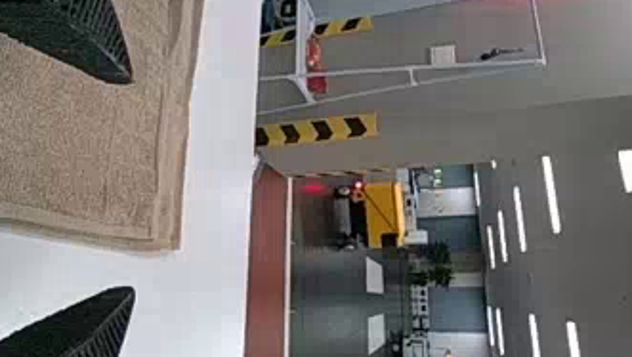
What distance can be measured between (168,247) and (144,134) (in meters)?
0.109

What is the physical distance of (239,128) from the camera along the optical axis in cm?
56.9

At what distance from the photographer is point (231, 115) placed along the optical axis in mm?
551

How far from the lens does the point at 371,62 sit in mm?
2318

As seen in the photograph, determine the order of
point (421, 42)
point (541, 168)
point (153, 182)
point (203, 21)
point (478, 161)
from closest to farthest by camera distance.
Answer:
point (153, 182) → point (203, 21) → point (421, 42) → point (478, 161) → point (541, 168)

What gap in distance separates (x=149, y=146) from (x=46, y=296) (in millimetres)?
154

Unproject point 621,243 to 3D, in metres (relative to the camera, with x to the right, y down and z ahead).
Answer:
(2.779, 0.593, 3.876)

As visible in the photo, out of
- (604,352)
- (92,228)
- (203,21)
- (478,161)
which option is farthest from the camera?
(604,352)

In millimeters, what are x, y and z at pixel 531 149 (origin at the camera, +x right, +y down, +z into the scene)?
(1294, -172, 2547)

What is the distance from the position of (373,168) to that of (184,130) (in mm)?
2542

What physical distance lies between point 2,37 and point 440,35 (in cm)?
228.1

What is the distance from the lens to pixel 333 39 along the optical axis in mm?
2429

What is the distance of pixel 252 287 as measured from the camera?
98.95 inches

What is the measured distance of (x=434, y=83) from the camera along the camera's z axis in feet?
6.710

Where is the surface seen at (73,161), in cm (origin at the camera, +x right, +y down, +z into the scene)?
(-17.4, -1.2, 28.8)

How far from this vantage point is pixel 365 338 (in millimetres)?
6015

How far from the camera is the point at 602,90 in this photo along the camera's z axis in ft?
6.372

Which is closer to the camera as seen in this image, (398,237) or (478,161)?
(478,161)

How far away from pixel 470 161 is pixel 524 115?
0.661m

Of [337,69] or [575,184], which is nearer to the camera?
[337,69]

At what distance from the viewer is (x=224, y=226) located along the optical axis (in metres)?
0.510

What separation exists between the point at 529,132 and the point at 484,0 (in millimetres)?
745

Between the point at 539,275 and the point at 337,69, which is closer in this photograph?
the point at 337,69
